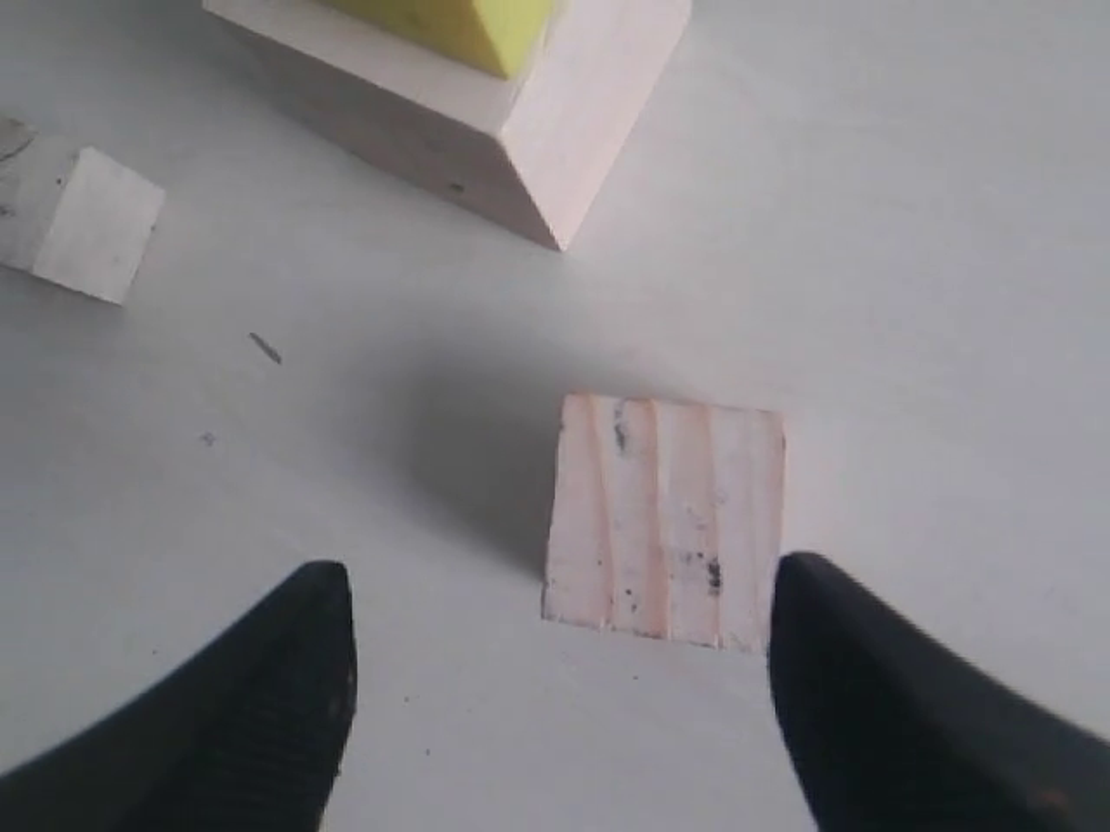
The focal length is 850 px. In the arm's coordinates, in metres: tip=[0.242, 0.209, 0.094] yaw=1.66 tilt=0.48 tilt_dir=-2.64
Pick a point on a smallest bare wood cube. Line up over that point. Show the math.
Smallest bare wood cube: pixel (668, 489)
Spot straight below the gripper: (615, 561)
Offset right in the image ≈ 0.011 m
Offset up in the image ≈ 0.016 m
Image right, in the arm's axes = (cos(yaw), sin(yaw)) = (cos(1.66), sin(1.66)) = (-0.089, 0.996)
Image up, in the arm's axes = (-sin(yaw), cos(yaw)) = (-0.996, -0.089)
Move = offset right * image right + offset up * image up = 0.011 * (-0.089, 0.996) + 0.016 * (-0.996, -0.089) = (-0.017, 0.010) m
Goal = tip + move = (0.242, 0.209) + (-0.017, 0.010) = (0.225, 0.219) m
Distance to move = sqrt((-0.017)^2 + 0.010^2) = 0.01972 m
Already lined up (within 0.02 m)? 0.01972 < 0.02, so yes
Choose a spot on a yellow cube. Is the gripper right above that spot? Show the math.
Yellow cube: pixel (491, 35)
Spot straight below the gripper: (615, 561)
Offset right in the image ≈ -0.021 m
Offset up in the image ≈ 0.101 m
Image right, in the arm's axes = (cos(yaw), sin(yaw)) = (cos(1.66), sin(1.66)) = (-0.089, 0.996)
Image up, in the arm's axes = (-sin(yaw), cos(yaw)) = (-0.996, -0.089)
Move = offset right * image right + offset up * image up = -0.021 * (-0.089, 0.996) + 0.101 * (-0.996, -0.089) = (-0.099, -0.030) m
Goal = tip + move = (0.242, 0.209) + (-0.099, -0.030) = (0.143, 0.179) m
Distance to move = sqrt((-0.099)^2 + (-0.030)^2) = 0.103 m
Lined up (within 0.02 m)? 0.103 >= 0.02, so no
